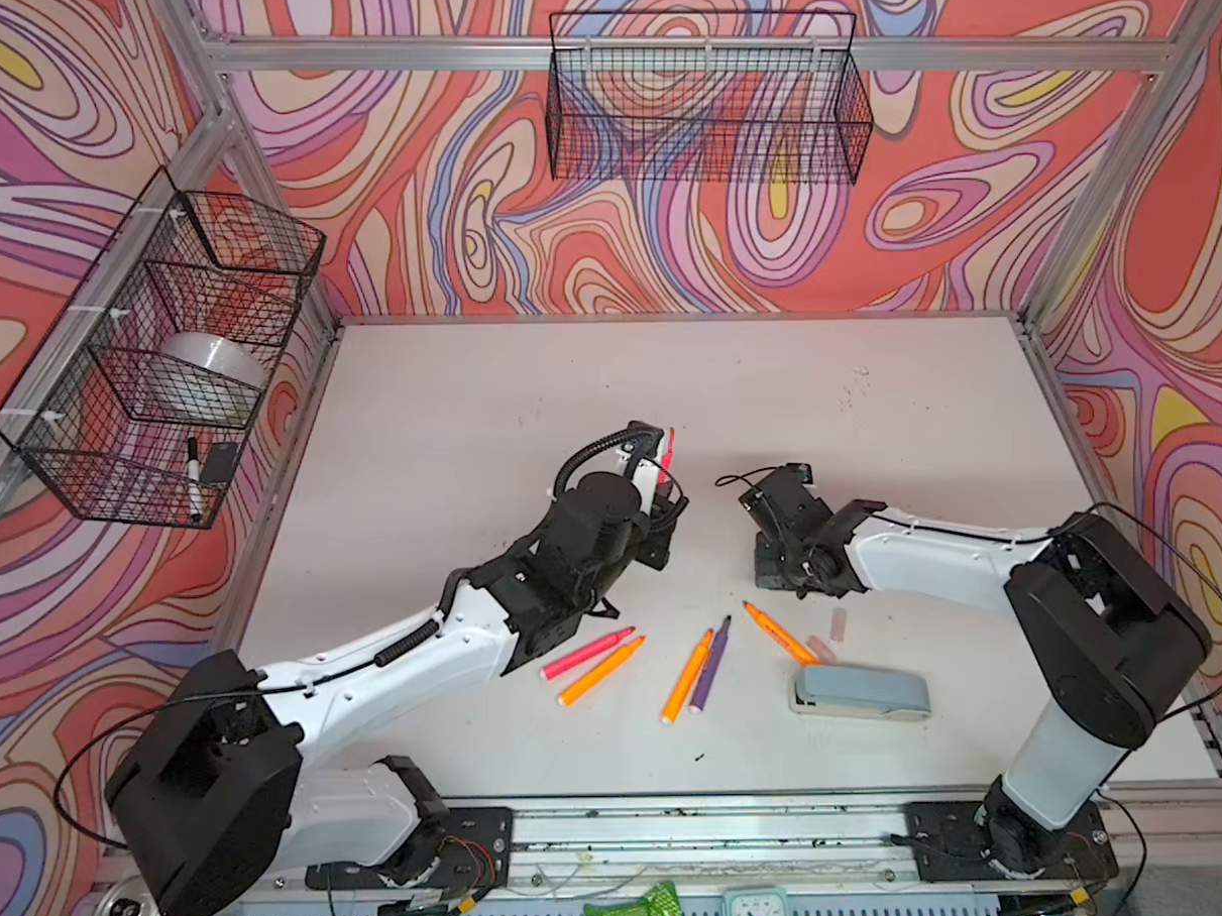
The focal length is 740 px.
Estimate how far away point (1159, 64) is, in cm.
94.2
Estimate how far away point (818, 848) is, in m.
0.762
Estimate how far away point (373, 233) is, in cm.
114.0
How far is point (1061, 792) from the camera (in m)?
0.598
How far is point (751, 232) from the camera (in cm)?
117.5
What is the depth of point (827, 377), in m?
1.179
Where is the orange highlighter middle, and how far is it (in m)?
(676, 701), 0.835 m
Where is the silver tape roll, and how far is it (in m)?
(212, 375), 0.711 m
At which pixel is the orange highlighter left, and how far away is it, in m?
(601, 670), 0.859 m
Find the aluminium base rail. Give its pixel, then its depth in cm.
(846, 864), 73.9 cm
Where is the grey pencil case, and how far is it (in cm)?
(839, 690), 79.5 cm
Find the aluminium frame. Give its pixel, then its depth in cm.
(238, 128), 96.9 cm
